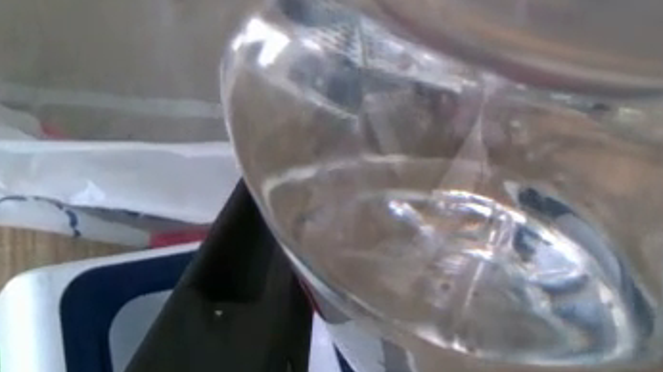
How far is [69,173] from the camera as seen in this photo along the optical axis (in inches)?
9.12

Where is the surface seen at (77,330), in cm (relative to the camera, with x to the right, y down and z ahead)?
(-8.2, 4.7, 22.2)

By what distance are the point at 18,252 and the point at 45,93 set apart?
0.083 metres

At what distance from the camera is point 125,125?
31.9cm

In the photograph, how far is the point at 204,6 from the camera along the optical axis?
0.327 m

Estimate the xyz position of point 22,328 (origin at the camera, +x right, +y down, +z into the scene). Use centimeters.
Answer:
(-9.8, 4.5, 22.0)

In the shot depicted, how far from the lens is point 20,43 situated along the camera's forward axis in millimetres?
301

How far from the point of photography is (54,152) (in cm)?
22.6

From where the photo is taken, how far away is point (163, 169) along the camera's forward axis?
0.783 ft

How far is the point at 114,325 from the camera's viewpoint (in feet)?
0.743

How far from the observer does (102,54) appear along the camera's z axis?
0.318 meters
